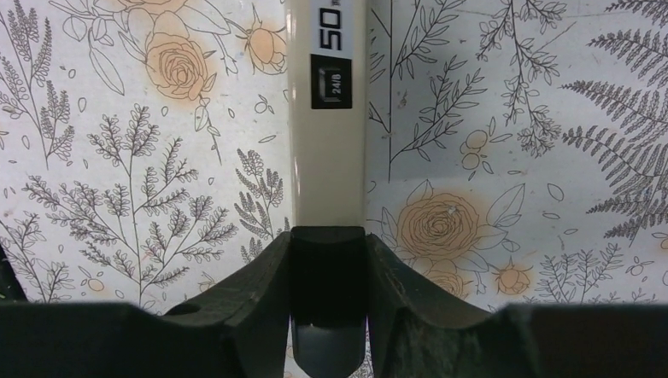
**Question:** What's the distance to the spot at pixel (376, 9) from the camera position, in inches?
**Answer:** 5.7 in.

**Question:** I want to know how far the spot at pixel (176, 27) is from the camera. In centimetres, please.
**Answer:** 14.8 cm.

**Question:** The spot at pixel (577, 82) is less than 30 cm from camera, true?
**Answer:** Yes.

